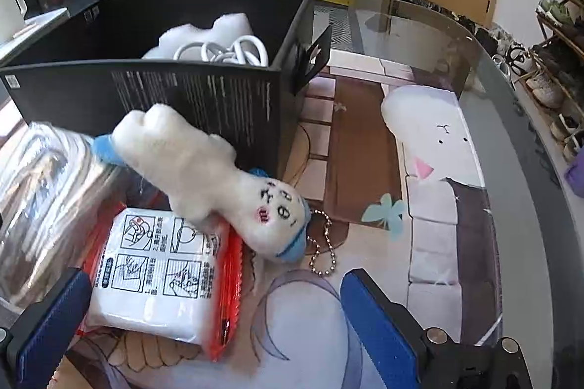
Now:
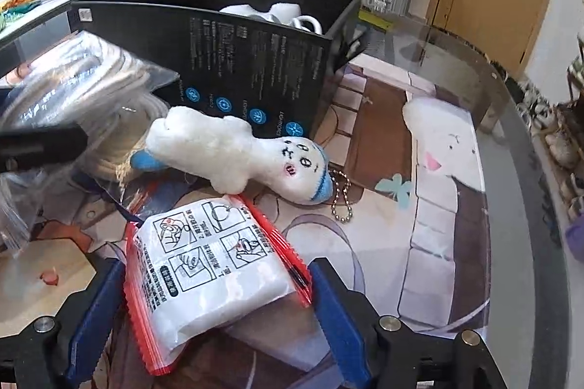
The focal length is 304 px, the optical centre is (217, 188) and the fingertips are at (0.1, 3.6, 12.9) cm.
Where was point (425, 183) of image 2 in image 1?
[418, 197]
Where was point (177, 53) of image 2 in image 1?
[115, 112]
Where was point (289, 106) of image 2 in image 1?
[246, 152]
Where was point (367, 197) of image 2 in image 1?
[354, 233]
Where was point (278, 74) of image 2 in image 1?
[225, 120]
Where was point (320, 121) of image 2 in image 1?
[288, 149]
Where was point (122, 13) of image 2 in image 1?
[46, 75]
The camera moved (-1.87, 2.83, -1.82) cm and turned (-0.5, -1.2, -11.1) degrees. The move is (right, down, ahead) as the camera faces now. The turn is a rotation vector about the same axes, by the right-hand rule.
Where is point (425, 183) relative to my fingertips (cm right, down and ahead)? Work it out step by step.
In image 1: (418, 197)
Lens distortion: too large to triangulate
Depth by eye ≈ 15.6 cm
Right of the camera ≈ 12.9 cm
Down from the camera ≈ -0.3 cm
Offset = (right, down, depth) − fingertips = (12.9, -0.3, 15.6) − (0.1, 3.6, 12.9) = (12.8, -3.9, 2.7) cm
Is that point where the fingertips would close? no
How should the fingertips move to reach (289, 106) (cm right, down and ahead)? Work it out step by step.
In image 1: (246, 152)
Lens distortion: too large to triangulate
Depth by eye ≈ 14.6 cm
Right of the camera ≈ 3.6 cm
Down from the camera ≈ -4.1 cm
Offset = (right, down, depth) − fingertips = (3.6, -4.1, 14.6) − (0.1, 3.6, 12.9) = (3.5, -7.7, 1.7) cm
Is that point where the fingertips would close? no
